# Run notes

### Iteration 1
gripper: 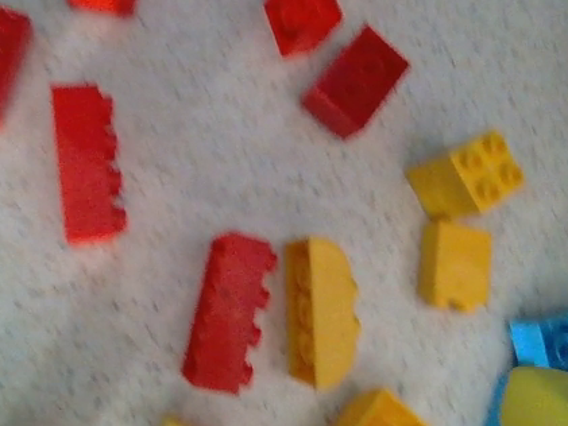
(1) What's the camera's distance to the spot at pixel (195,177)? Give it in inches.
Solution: 9.7 inches
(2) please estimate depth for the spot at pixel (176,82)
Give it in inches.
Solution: 9.8 inches
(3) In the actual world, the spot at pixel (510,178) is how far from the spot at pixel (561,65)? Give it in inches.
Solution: 5.0 inches
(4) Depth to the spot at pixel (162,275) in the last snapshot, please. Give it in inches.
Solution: 9.2 inches
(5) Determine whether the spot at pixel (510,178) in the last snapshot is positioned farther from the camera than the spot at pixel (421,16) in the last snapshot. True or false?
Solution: false

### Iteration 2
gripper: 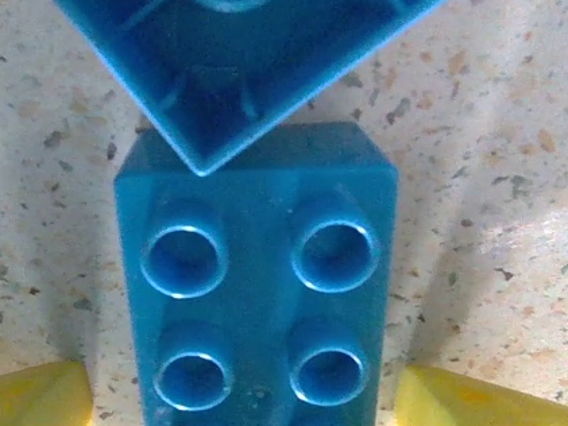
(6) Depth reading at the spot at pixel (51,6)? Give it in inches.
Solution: 2.5 inches
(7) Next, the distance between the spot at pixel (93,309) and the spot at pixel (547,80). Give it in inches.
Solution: 3.0 inches
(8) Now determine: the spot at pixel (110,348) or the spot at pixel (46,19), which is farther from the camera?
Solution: the spot at pixel (110,348)
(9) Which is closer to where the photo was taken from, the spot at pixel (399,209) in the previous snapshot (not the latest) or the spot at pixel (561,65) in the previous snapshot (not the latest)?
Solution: the spot at pixel (399,209) in the previous snapshot (not the latest)
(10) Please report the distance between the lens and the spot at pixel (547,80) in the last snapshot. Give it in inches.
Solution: 3.0 inches
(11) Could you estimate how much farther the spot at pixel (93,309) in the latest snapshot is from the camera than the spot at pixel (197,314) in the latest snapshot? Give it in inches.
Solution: 0.8 inches
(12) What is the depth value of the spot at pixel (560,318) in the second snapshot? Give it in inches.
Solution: 3.7 inches
